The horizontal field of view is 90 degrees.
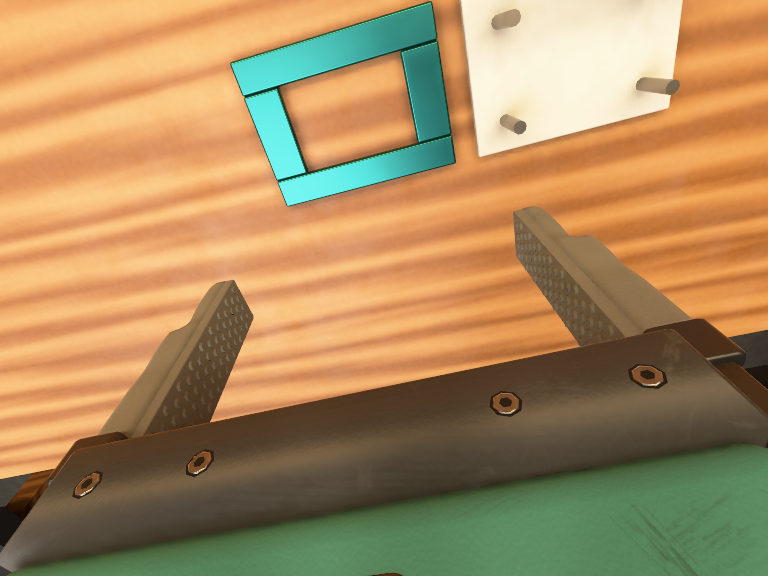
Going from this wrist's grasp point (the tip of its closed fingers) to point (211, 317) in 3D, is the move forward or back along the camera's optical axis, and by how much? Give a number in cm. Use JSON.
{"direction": "back", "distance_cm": 2.2}

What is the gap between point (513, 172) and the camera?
351mm

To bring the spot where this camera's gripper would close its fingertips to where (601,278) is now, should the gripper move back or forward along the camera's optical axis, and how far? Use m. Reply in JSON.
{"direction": "back", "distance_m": 0.057}

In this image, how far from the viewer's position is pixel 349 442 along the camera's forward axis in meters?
0.06

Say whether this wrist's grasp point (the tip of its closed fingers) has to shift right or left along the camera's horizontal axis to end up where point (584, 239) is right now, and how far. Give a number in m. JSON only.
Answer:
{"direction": "right", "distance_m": 0.063}

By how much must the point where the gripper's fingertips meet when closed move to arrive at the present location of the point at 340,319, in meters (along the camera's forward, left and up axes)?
(0.280, 0.046, -0.044)

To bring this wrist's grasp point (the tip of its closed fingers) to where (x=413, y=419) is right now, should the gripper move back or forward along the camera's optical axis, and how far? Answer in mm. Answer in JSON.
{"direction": "back", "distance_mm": 93}

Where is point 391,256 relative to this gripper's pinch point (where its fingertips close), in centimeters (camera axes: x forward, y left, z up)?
(24.0, -1.2, 2.4)

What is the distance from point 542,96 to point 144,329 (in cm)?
46.6

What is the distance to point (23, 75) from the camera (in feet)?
0.99

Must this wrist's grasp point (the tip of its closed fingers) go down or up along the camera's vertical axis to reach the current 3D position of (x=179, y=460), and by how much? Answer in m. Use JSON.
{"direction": "down", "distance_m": 0.037}

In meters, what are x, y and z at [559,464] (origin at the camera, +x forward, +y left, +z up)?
(0.049, -0.023, -0.023)

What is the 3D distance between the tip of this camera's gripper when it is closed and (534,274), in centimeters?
6.0

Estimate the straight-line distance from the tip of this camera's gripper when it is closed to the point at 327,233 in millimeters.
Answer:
235

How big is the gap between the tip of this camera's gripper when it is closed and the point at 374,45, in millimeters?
224

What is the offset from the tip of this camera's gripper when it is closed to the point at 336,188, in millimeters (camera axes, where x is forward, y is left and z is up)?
(194, 39, 82)

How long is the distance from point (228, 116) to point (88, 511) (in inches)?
12.87

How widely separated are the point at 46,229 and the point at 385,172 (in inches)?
13.07

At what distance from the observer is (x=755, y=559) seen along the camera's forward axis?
36 millimetres

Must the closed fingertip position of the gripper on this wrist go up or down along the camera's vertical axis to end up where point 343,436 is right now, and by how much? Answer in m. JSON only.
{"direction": "down", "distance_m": 0.032}
